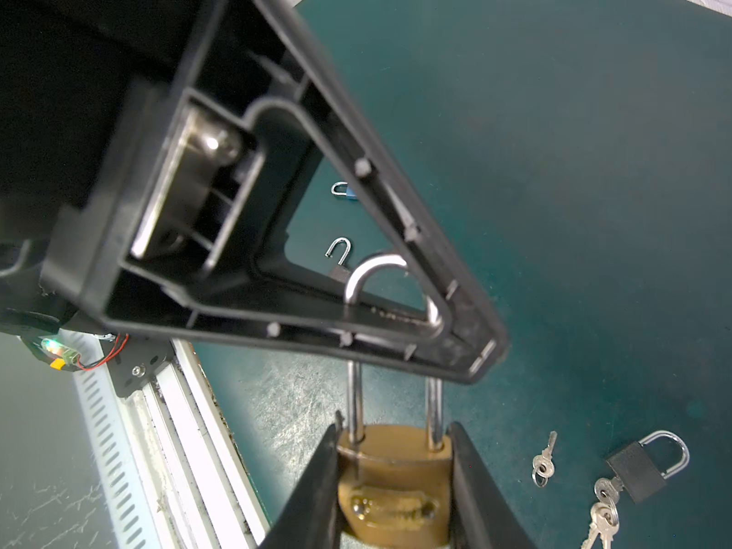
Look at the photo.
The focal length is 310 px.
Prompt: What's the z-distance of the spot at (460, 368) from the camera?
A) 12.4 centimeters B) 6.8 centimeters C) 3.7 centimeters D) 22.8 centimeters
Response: B) 6.8 centimeters

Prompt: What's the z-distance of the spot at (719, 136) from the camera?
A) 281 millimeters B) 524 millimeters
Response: A) 281 millimeters

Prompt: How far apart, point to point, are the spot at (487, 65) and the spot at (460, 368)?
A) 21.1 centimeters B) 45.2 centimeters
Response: B) 45.2 centimeters

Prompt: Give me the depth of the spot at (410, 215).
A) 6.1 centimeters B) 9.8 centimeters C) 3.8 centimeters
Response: A) 6.1 centimeters

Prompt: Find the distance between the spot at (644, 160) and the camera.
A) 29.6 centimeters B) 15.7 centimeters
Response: A) 29.6 centimeters

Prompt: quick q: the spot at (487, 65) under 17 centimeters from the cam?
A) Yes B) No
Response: B) No

